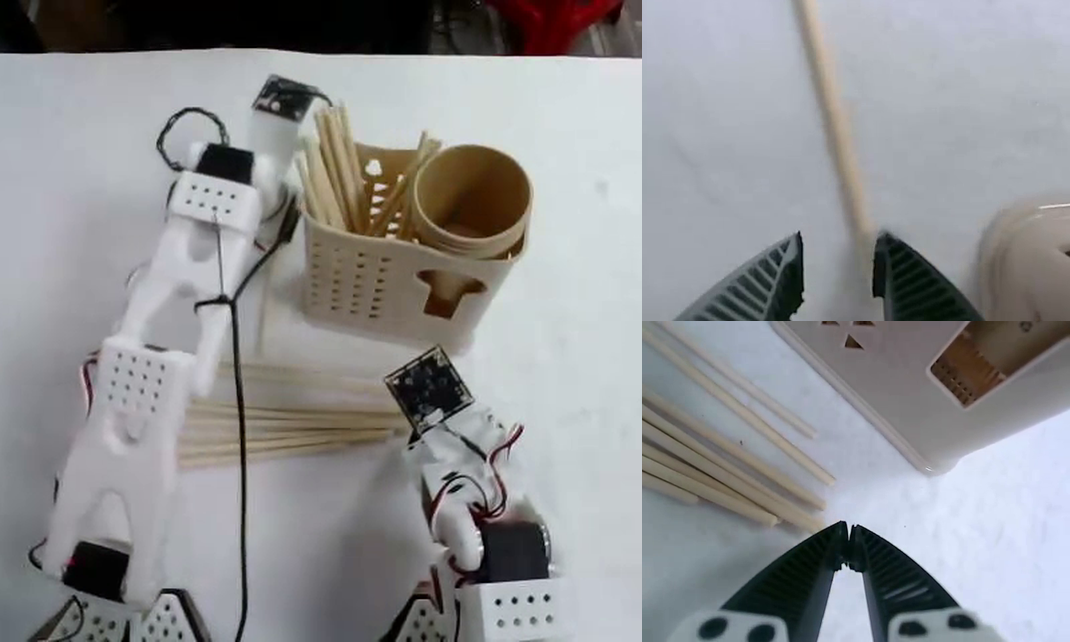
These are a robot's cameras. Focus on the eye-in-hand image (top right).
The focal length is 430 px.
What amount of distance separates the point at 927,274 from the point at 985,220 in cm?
5.2

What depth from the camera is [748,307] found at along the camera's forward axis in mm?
98

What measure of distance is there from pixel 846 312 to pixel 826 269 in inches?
0.69

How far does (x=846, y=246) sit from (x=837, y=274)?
0.011 m

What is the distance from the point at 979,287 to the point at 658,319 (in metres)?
0.123

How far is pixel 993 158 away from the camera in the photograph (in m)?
0.150

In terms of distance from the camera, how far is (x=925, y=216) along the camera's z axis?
0.154 m

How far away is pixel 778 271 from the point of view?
112mm

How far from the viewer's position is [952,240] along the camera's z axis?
15.5 centimetres

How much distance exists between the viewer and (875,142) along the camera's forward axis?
0.151 metres

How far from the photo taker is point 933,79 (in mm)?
148

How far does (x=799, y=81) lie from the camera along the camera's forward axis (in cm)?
15.2

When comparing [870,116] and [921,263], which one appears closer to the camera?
[921,263]

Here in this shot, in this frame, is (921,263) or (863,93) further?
(863,93)

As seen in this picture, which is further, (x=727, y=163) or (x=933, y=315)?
(x=727, y=163)

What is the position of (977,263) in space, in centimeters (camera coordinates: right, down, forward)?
(4.3, 3.7, 15.6)

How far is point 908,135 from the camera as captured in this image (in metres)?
0.150

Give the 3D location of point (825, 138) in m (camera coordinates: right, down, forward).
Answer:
(-0.011, -0.008, 0.154)

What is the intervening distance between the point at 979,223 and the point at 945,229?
12 millimetres

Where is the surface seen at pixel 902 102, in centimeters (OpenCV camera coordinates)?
(1.6, -2.0, 14.9)

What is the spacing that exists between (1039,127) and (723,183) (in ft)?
0.365
